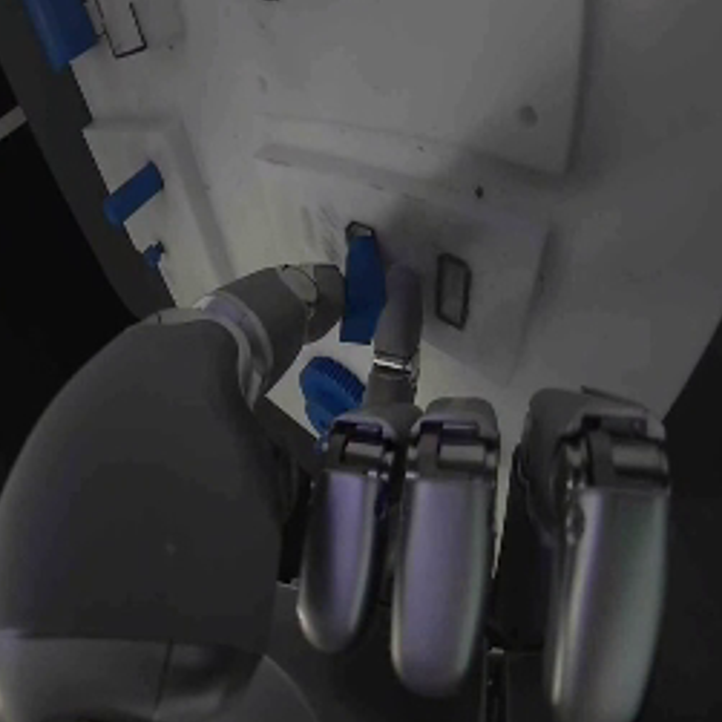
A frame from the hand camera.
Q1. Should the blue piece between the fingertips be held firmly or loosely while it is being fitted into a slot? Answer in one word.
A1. Firmly

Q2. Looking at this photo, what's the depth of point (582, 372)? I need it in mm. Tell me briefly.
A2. About 120 millimetres from the camera.

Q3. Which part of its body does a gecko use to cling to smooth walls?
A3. A gecko clings to smooth walls with its toe pads.

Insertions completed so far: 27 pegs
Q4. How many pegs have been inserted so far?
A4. 27 pegs

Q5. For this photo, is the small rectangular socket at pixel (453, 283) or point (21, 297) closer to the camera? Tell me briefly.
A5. The small rectangular socket at pixel (453, 283), it seems.

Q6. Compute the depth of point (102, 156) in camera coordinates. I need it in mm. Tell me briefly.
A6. Its depth is about 240 millimetres.

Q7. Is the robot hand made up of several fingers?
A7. Yes, it is.

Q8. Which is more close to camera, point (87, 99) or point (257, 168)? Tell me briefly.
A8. Looks like point (257, 168).

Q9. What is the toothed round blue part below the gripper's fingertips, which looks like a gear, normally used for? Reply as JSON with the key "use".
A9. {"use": "transmitting rotation between meshing parts"}

